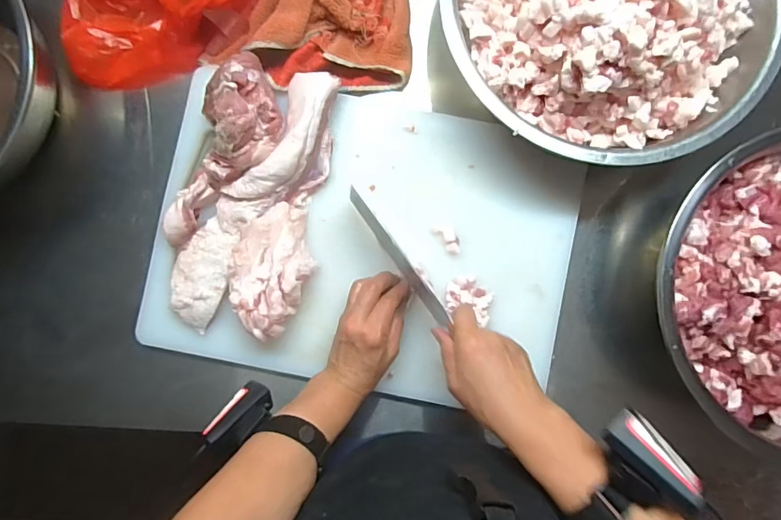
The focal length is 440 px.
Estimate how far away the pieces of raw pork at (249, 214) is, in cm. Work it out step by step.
Edges: (246, 51), (202, 333)
Physical size ~ 31.2 cm
Size in the image = sqrt((246 - 202)**2 + (333 - 51)**2) = 285 px
Distance = focal length * physical size / size in the image = 440 * 31.2 / 285 = 48.2 cm
